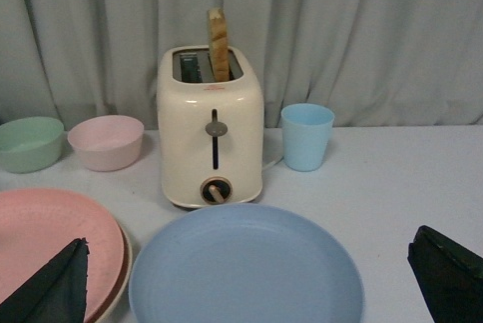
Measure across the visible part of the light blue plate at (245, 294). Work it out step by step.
Physical span ≈ 21.7 cm
Opposite edges: (130, 295), (362, 295)
Span in the image = 362 − 130 = 232 px
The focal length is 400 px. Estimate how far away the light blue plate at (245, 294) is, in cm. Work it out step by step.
Distance from the camera = focal length × physical span ÷ span in the image = 400 × 21.7 ÷ 232 = 37.4 cm
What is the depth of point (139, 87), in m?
0.66
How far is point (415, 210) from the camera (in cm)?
51.8
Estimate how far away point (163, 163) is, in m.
0.50
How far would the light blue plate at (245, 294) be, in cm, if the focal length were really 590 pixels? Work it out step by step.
Distance from the camera = focal length × physical span ÷ span in the image = 590 × 21.7 ÷ 232 = 55.2 cm
